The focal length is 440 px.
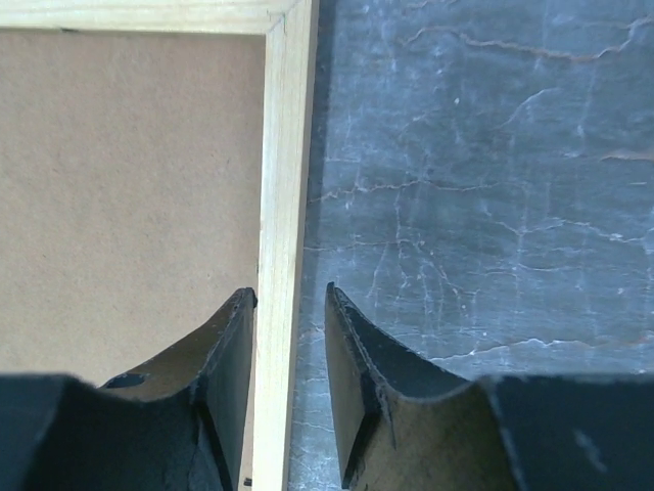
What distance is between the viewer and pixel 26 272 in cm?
20.9

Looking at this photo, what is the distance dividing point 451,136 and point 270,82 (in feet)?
0.232

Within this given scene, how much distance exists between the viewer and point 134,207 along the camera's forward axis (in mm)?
188

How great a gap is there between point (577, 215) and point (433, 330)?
0.070 metres

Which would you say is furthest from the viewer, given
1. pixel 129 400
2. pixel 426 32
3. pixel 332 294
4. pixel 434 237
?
pixel 434 237

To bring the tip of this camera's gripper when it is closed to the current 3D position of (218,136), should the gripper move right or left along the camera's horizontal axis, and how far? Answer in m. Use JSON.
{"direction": "left", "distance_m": 0.031}

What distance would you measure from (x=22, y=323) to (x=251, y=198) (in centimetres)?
14.6

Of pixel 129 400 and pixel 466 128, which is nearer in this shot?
pixel 129 400

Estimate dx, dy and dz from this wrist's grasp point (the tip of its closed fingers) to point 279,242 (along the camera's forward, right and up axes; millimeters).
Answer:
(38, -7, 18)

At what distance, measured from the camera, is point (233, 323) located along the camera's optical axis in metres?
0.105

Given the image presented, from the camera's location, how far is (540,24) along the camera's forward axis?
152mm

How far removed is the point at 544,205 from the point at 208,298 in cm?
14.3

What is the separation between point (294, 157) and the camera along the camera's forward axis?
0.174 metres

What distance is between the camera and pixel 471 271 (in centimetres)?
18.1

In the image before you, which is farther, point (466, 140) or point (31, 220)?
point (31, 220)

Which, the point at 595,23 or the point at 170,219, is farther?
the point at 170,219

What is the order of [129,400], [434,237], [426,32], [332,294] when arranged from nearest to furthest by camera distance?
[129,400], [332,294], [426,32], [434,237]

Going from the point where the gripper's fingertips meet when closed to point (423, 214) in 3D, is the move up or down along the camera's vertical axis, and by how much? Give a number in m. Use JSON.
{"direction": "up", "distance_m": 0.030}

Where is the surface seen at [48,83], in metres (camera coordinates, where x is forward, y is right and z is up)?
(0.175, -0.116, 0.068)

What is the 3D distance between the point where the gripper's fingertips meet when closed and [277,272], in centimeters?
4.3

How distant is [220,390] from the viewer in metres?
0.075

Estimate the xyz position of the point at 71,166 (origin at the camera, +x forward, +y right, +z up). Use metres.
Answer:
(0.186, -0.113, 0.035)

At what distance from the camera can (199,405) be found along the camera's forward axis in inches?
2.36

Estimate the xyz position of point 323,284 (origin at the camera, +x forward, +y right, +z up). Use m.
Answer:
(0.192, -0.002, -0.017)

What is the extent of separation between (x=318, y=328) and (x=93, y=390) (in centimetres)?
16.7

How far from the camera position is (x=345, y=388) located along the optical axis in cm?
8.9

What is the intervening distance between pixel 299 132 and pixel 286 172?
0.017 metres
